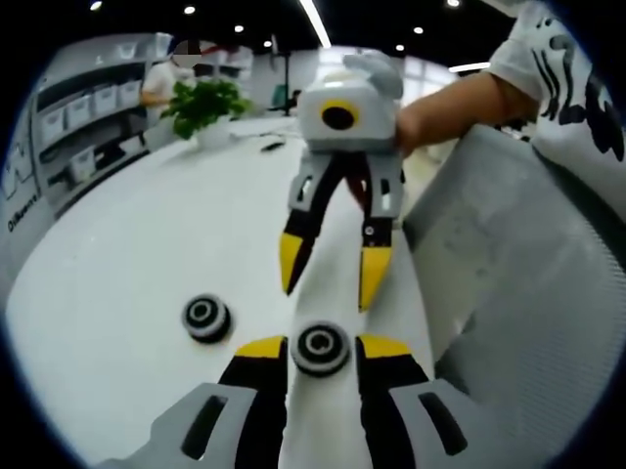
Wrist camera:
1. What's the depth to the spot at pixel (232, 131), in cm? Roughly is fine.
Approximately 97 cm.
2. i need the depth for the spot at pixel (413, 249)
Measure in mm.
About 281 mm from the camera.
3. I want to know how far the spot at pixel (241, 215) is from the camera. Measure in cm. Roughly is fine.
30 cm or so.
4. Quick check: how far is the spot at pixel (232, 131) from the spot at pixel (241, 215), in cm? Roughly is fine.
About 95 cm, straight-line.
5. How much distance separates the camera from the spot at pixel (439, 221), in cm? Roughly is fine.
Somewhere near 25 cm.
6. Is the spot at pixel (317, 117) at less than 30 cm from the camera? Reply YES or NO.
YES
